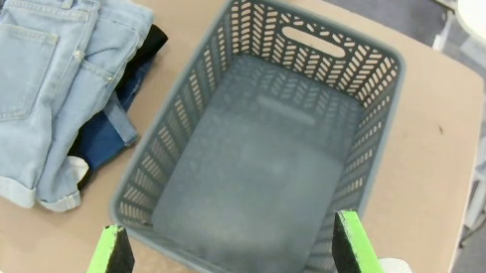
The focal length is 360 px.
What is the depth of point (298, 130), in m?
0.479
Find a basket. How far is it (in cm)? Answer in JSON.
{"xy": [264, 141], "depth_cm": 47.2}
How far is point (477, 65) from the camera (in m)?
1.591
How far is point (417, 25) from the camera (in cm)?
167.3
